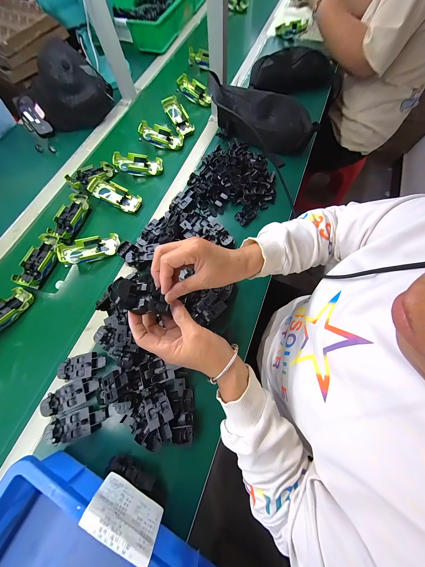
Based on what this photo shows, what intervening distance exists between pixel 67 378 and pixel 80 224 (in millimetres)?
367

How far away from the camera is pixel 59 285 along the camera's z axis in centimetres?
45.5

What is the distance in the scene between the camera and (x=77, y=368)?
0.349 m

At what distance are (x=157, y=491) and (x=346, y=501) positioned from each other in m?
0.286

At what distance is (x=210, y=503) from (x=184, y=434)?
36.67 inches

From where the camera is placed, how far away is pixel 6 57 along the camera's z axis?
110.6cm

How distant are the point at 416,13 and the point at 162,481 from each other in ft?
4.356

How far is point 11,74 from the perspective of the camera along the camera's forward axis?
115.9 cm

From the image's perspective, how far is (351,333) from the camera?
203 millimetres

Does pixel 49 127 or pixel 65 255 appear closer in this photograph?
pixel 65 255

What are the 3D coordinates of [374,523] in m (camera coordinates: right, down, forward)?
(0.124, 0.184, 0.139)

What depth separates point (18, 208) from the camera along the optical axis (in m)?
0.608

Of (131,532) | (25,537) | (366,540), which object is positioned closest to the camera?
(366,540)

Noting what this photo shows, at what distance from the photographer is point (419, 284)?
7.6 centimetres

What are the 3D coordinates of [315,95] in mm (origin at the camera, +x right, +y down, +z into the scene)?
(366, -667, 644)

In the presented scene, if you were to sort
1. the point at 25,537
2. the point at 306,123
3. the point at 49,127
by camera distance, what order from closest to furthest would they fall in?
the point at 25,537
the point at 306,123
the point at 49,127

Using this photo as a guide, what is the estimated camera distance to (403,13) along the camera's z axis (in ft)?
1.755

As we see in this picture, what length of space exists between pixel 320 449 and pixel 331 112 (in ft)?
3.787

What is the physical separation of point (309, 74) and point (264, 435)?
3.562ft

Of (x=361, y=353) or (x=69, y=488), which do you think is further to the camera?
(x=69, y=488)

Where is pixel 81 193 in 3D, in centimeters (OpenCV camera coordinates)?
(-35.9, -24.7, 49.7)

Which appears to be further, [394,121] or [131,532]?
[394,121]

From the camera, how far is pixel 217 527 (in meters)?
0.773
